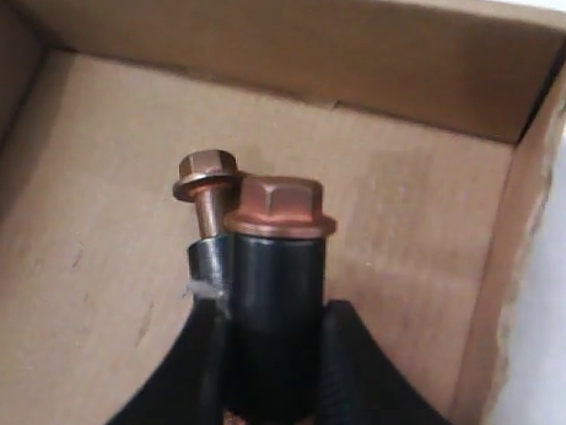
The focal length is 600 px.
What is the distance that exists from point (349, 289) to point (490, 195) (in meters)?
0.042

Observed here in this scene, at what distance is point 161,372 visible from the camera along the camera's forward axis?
0.087 meters

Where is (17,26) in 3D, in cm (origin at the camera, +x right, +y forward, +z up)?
(-7.6, 16.9, 5.3)

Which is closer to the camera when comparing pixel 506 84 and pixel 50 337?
pixel 506 84

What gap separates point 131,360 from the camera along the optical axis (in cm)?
15.3

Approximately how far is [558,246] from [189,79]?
10.7cm

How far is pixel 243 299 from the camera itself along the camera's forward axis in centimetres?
10.8

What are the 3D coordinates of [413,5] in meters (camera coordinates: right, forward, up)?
(0.025, 0.117, 0.041)

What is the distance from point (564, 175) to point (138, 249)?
111mm

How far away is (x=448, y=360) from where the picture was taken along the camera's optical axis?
0.142 meters

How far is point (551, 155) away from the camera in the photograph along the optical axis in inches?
4.32

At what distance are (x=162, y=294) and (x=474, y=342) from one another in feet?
0.251

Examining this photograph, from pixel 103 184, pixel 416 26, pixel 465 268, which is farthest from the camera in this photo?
pixel 103 184

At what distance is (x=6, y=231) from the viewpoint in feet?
0.549

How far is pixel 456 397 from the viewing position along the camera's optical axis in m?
0.137

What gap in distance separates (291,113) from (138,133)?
44 mm

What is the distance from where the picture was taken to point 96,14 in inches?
6.21

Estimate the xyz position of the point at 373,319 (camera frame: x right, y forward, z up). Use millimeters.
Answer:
(22, 146, -26)

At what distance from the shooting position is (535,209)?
109mm

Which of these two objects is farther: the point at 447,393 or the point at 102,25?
the point at 102,25

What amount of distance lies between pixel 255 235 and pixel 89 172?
0.083 metres

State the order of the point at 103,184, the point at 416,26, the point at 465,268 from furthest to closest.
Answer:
the point at 103,184, the point at 465,268, the point at 416,26

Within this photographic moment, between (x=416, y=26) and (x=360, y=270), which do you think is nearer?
(x=416, y=26)
